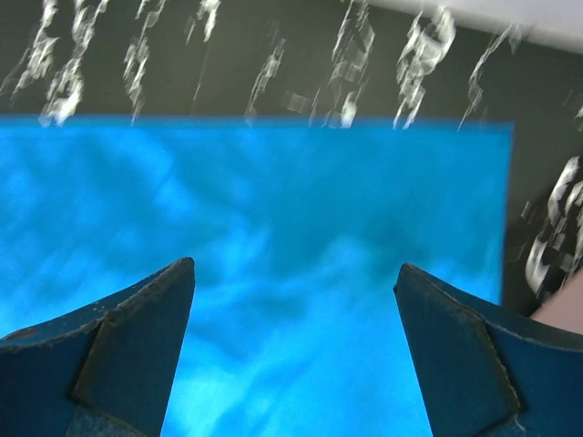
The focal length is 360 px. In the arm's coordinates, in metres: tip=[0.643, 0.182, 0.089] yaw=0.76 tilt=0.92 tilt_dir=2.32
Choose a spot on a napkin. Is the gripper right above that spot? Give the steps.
Napkin: at (273, 208)
Spot straight below the gripper: (291, 259)
Error right in the picture ≈ -0.010 m
Error up in the picture ≈ 0.030 m
Picture right, in the arm's axes = (cos(yaw), sin(yaw)) = (cos(0.76), sin(0.76)) = (0.725, 0.689)
Picture up, in the arm's axes = (-sin(yaw), cos(yaw)) = (-0.689, 0.725)
Move = error right × picture right + error up × picture up = -0.010 × (0.725, 0.689) + 0.030 × (-0.689, 0.725) = (-0.028, 0.015) m
Target = tip + move = (0.643, 0.182) + (-0.028, 0.015) = (0.615, 0.197) m
Length of the move = √((-0.028)² + 0.015²) = 0.032 m
Lined up (within 0.02 m)? 0.032 ≥ 0.02, so no
